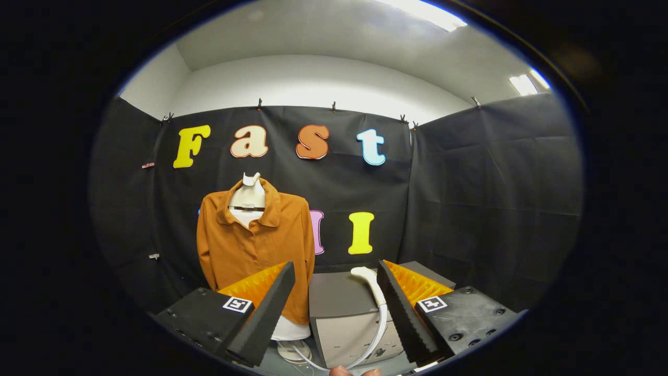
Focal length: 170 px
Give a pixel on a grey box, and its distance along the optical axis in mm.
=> (339, 305), 420 millimeters
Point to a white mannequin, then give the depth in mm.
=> (250, 194), 516 millimeters
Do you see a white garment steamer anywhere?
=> Yes
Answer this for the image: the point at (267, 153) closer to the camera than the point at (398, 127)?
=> Yes
